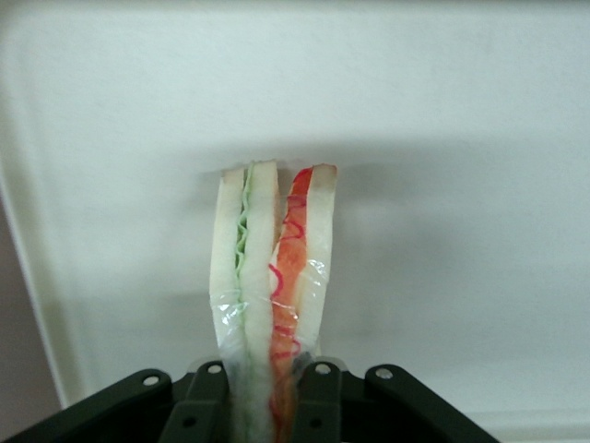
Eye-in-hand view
What distance separates the sandwich near (273, 277) from the camera?
Options: 13.0 centimetres | 7.5 centimetres
Answer: 13.0 centimetres
Range to the spot at (240, 293)?
Options: 12.9 centimetres | 7.2 centimetres
Answer: 12.9 centimetres
What is the distance between the camera and the spot at (522, 114)?
Options: 18.2 centimetres | 4.2 centimetres | 38.2 centimetres | 8.7 centimetres
Answer: 18.2 centimetres
